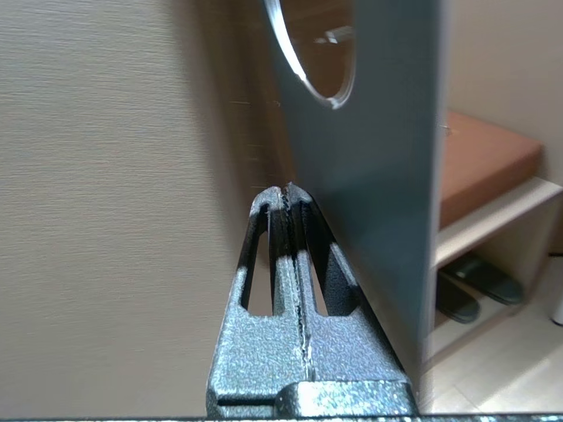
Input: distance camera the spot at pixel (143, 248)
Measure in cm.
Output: The depth is 17.8 centimetres.
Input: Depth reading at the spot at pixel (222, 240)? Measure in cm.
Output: Maybe 19.8 centimetres.
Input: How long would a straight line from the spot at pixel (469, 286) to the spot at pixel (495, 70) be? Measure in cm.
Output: Somewhere around 57.3 centimetres.
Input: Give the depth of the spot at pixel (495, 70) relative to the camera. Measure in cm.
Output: The camera is 86.2 centimetres from the spot at pixel (495, 70).
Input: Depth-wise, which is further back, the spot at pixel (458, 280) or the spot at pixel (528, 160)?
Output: That would be the spot at pixel (458, 280).
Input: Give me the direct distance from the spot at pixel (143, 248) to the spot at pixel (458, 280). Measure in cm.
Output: About 111.7 centimetres, straight-line.
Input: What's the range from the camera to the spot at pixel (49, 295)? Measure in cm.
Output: It's about 16.8 centimetres away.
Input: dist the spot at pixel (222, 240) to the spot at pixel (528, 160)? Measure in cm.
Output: 88.0 centimetres
